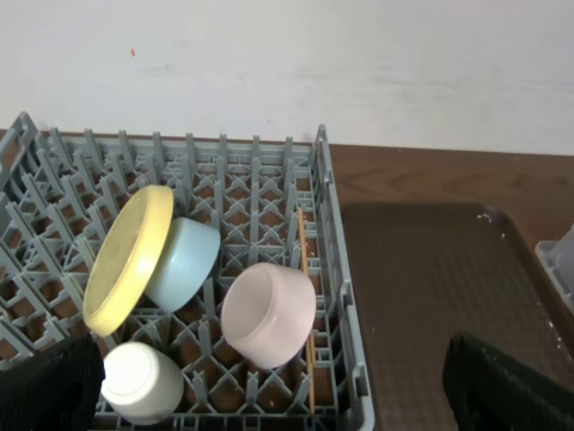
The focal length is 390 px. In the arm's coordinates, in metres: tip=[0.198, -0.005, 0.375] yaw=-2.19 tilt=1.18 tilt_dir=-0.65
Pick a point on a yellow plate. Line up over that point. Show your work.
Yellow plate: pixel (133, 246)
Where the gripper would land: below the image
Error right in the image ≈ -0.120 m
Error up in the image ≈ 0.199 m
Image right, in the arm's axes = (cos(yaw), sin(yaw)) = (cos(-2.19), sin(-2.19)) = (-0.580, -0.814)
Image up, in the arm's axes = (-sin(yaw), cos(yaw)) = (0.814, -0.580)
Move = error right × image right + error up × image up = -0.120 × (-0.580, -0.814) + 0.199 × (0.814, -0.580) = (0.232, -0.018) m
Goal = tip + move = (0.198, -0.005) + (0.232, -0.018) = (0.430, -0.023) m
Distance to move = √(0.232² + (-0.018)²) = 0.233 m
Lined up before moving (within 0.02 m)? 0.233 ≥ 0.02, so no
